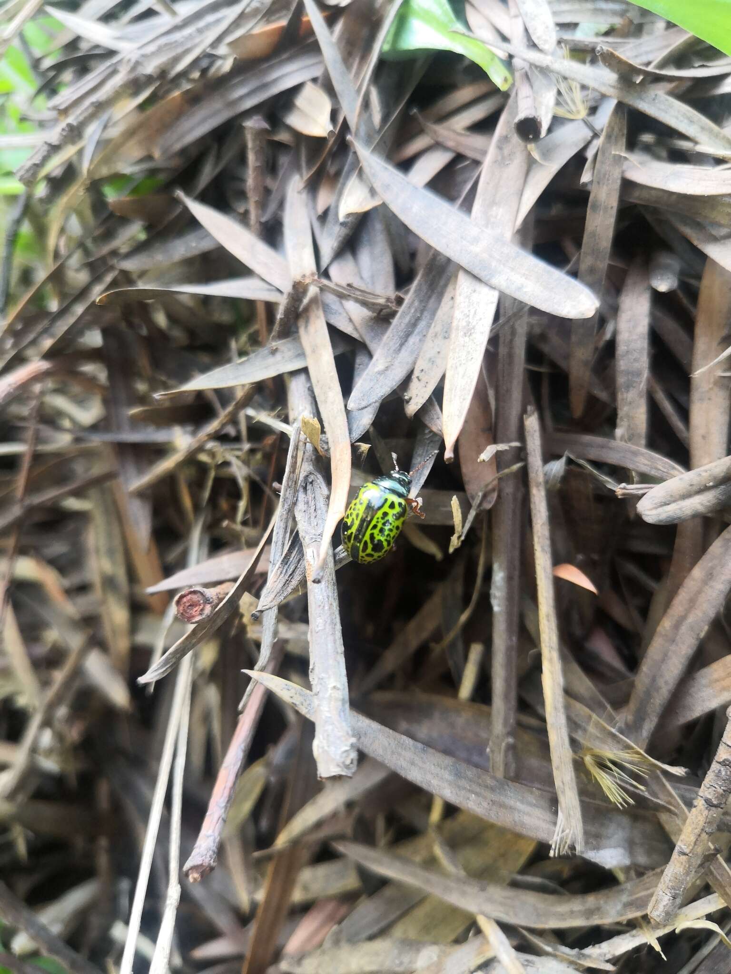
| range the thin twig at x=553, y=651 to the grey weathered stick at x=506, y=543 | 1.1 centimetres |
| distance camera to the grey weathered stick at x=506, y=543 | 8.2 centimetres |
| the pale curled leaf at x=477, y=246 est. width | 0.4 centimetres |
